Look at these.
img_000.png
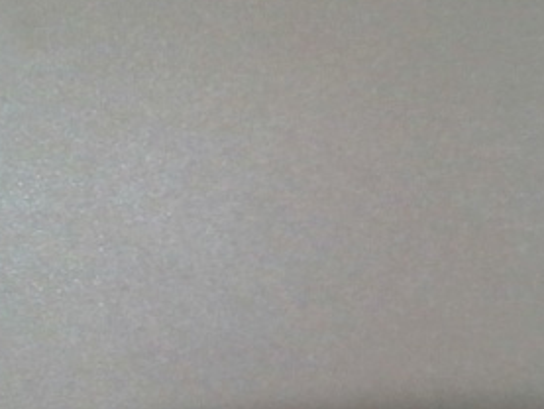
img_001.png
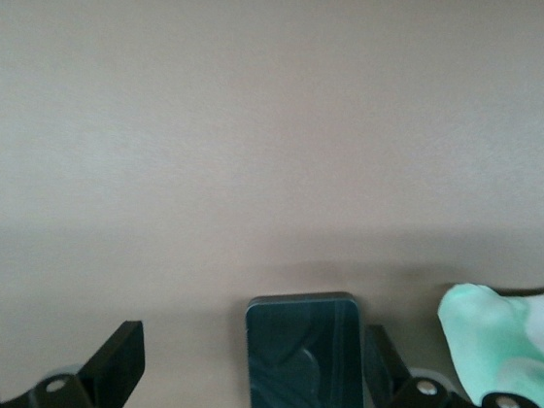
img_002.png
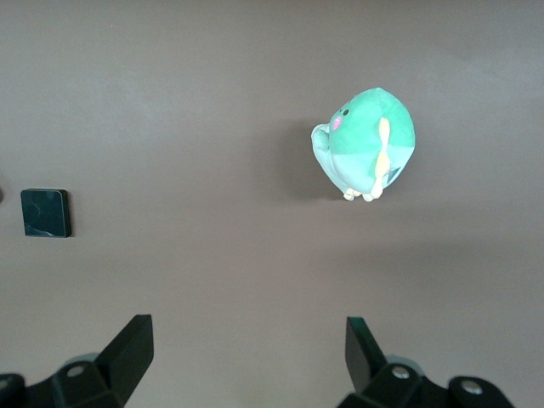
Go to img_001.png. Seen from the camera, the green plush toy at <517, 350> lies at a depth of 0.170 m.
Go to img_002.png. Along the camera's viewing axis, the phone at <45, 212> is 0.565 m out.
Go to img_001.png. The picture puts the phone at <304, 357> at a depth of 0.240 m.
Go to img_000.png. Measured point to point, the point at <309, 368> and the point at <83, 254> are 0.057 m apart.
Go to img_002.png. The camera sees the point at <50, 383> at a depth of 0.105 m.
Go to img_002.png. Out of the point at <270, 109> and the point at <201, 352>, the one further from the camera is the point at <201, 352>.
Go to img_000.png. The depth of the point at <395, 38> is 0.180 m.
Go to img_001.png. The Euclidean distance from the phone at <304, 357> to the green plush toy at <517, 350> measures 0.120 m.
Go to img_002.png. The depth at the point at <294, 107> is 0.541 m.
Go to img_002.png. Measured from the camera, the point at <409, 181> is 0.563 m away.
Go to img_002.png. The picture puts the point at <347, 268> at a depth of 0.593 m.
